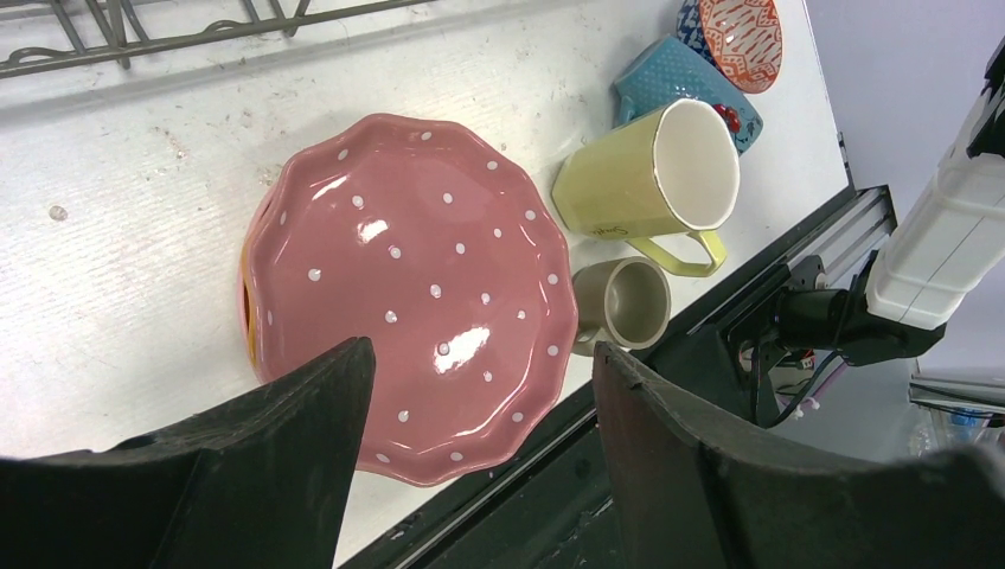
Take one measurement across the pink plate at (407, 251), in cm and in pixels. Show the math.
Real span ≈ 19.4 cm
Edges: (282, 173), (544, 413)
Span in pixels = √((544 − 282)² + (413 − 173)²) = 355 px
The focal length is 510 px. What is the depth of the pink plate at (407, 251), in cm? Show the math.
Depth = focal length × real span ÷ span in pixels = 510 × 19.4 ÷ 355 = 27.9 cm
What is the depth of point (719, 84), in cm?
39.2
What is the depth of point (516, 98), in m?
0.38
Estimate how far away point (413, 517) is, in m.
0.34
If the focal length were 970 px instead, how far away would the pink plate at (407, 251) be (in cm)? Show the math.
Depth = focal length × real span ÷ span in pixels = 970 × 19.4 ÷ 355 = 53.0 cm
